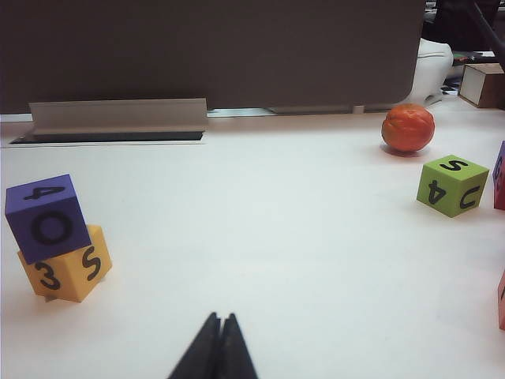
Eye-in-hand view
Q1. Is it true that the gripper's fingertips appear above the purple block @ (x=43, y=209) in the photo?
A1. nope

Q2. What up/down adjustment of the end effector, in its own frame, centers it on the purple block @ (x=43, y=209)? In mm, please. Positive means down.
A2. 82

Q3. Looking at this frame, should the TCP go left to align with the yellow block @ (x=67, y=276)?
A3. yep

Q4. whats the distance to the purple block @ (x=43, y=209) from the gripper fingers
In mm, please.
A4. 250

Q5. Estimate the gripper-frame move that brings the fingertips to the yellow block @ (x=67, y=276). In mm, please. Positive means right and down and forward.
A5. [-158, 147, 161]

